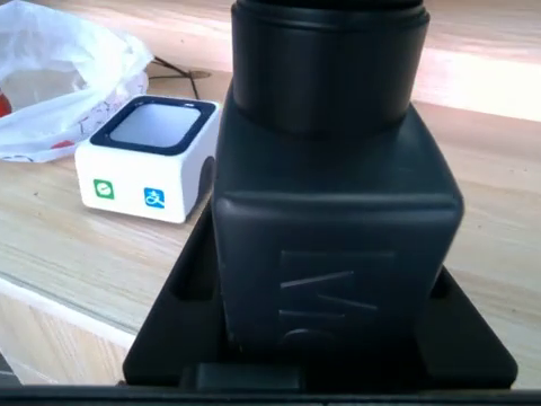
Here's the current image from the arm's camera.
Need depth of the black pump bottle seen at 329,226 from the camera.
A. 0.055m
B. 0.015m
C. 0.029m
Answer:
A. 0.055m
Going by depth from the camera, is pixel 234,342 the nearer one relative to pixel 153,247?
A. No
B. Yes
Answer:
B. Yes
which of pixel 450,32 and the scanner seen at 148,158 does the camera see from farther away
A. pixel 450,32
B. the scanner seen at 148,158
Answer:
A. pixel 450,32
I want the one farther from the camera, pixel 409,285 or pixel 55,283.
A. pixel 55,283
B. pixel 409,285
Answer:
A. pixel 55,283
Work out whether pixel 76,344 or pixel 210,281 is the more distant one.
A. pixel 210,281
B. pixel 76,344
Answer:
B. pixel 76,344
